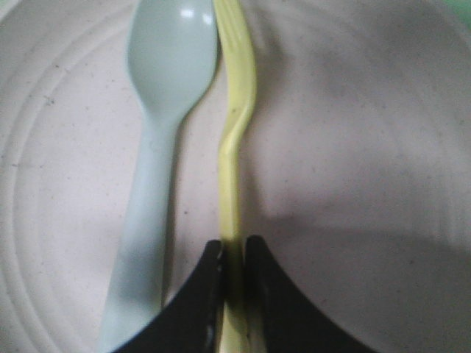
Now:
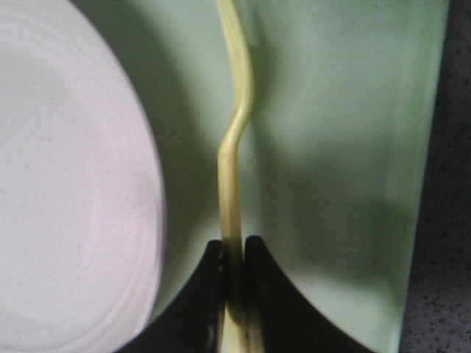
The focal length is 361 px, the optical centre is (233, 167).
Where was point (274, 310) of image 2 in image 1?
on the gripper
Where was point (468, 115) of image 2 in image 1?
out of view
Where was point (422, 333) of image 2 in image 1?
out of view
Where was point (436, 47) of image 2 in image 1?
out of view
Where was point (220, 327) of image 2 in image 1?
on the gripper
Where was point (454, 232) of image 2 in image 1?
out of view
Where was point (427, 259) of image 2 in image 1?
out of view
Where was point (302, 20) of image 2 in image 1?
out of view
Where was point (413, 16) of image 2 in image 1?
out of view
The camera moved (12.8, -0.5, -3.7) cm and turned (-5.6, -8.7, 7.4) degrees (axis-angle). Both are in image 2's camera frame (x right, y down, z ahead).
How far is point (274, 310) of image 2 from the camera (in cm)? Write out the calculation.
In image 1: it moves with the camera, so can't triangulate
Depth by eye ≈ 7.4 cm
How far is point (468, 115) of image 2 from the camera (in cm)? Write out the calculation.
In image 1: out of view, so can't triangulate
Depth by eye ≈ 12.6 cm
